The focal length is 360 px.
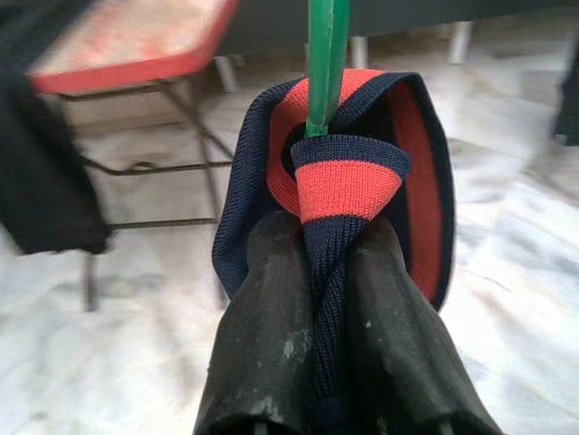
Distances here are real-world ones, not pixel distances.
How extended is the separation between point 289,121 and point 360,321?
0.048 m

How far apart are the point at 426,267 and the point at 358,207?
5.3 cm

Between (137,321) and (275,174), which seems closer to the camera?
(275,174)

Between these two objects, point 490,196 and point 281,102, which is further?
point 490,196

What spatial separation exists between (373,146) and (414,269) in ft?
0.178

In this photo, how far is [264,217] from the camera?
0.091m

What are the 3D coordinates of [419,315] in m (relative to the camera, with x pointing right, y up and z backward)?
(0.021, -0.016, -0.059)

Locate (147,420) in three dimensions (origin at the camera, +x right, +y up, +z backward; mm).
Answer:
(-318, -448, -800)

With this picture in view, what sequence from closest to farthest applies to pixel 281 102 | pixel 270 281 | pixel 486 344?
pixel 270 281, pixel 281 102, pixel 486 344

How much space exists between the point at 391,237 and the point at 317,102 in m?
0.031

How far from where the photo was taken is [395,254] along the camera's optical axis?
2.78 inches

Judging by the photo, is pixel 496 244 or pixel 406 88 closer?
pixel 406 88

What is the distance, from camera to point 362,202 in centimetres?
7.2

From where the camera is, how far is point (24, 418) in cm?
84.3

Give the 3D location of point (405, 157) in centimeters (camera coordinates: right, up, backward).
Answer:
(2.5, 1.3, -7.9)

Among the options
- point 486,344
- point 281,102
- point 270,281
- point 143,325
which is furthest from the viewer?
point 143,325

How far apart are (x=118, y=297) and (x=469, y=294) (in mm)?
924

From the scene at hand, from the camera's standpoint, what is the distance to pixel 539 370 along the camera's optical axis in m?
0.728

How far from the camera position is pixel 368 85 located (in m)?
0.084

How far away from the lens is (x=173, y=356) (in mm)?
876

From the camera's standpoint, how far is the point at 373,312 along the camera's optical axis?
0.196 feet

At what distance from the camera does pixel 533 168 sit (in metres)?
1.054

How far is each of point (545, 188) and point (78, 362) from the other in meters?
1.327
